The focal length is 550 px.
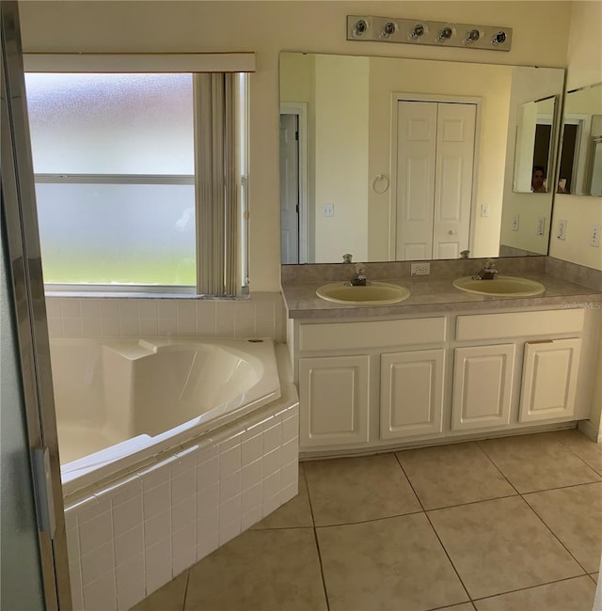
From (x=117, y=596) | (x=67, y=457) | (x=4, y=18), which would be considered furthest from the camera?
(x=67, y=457)

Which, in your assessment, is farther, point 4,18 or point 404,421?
point 404,421

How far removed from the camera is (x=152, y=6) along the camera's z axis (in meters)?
2.65

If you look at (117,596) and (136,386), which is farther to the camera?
(136,386)

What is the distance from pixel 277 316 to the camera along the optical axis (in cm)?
300

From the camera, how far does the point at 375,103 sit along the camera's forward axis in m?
2.92

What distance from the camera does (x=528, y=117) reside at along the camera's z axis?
10.3 feet

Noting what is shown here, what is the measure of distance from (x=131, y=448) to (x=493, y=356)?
1842mm

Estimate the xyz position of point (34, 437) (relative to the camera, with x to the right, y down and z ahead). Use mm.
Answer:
(-437, 217, 902)

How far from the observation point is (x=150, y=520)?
184cm

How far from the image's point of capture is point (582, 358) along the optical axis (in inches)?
116

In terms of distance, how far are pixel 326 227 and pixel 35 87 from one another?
1.68m

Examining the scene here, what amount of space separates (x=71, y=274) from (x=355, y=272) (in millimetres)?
1586

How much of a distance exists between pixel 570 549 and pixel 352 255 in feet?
5.63

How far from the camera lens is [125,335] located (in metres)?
2.97

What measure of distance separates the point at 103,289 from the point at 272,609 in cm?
194

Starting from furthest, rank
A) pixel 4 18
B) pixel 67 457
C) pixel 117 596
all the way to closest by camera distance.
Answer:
1. pixel 67 457
2. pixel 117 596
3. pixel 4 18

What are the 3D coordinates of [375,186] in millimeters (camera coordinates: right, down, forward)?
(407, -648, 2996)

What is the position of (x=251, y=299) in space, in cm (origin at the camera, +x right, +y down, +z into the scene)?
(-27, -3, 297)

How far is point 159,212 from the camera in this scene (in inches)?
119

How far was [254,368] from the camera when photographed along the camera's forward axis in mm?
2570

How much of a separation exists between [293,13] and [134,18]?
0.77 m

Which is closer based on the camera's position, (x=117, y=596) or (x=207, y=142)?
(x=117, y=596)
